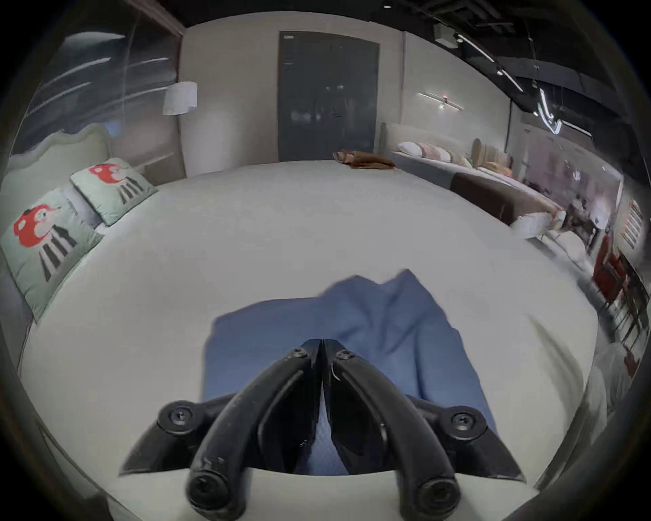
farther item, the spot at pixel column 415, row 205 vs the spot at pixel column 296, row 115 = the spot at pixel column 296, row 115
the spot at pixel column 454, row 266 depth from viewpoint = 27.3 centimetres
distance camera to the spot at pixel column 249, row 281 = 23.9 centimetres
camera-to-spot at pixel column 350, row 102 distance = 213.1 centimetres
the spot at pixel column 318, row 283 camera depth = 23.9 centimetres
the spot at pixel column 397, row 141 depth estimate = 240.8 centimetres
